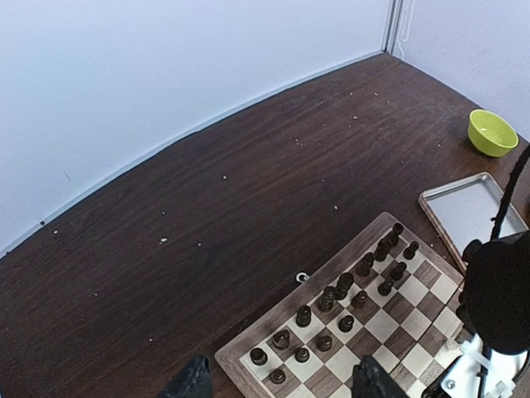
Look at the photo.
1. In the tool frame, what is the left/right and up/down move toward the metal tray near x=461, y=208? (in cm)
The gripper should go 28.8 centimeters to the right and 8.3 centimeters down.
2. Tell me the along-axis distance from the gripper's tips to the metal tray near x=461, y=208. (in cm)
I'd say 33.6 centimeters.
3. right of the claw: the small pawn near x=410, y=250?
Yes.
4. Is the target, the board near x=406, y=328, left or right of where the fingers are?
Hmm, right.
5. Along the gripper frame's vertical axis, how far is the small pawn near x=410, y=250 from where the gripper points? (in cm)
The up/down move of the end effector in its own frame that lines it up with the small pawn near x=410, y=250 is 9.8 centimeters down.
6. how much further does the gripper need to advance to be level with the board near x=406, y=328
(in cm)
16.5 centimeters ahead.
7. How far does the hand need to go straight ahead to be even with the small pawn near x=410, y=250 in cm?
23.8 centimeters from the fingertips.
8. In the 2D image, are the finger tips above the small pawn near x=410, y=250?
No.
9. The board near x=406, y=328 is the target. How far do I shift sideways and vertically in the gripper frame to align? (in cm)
The sideways and vertical offset from the gripper's axis to the board near x=406, y=328 is 14.1 centimeters to the right and 15.8 centimeters down.
